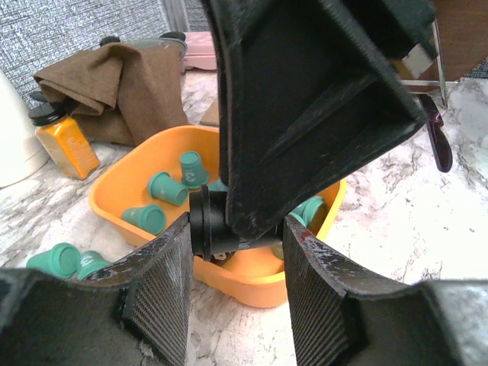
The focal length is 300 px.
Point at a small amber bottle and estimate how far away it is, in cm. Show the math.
Location: (58, 133)
Edge pixels: (47, 151), (79, 129)
Apparent size = sqrt((79 - 47)^2 + (151 - 129)^2) = 39 px
Physical size: about 5.4 cm
Depth = focal length * physical size / apparent size = 300 * 5.4 / 39 = 41.5 cm
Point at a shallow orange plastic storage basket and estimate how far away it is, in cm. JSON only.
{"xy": [249, 281], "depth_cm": 20.9}
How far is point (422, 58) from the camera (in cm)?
9.3
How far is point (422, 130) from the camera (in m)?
0.42
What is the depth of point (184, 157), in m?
0.37
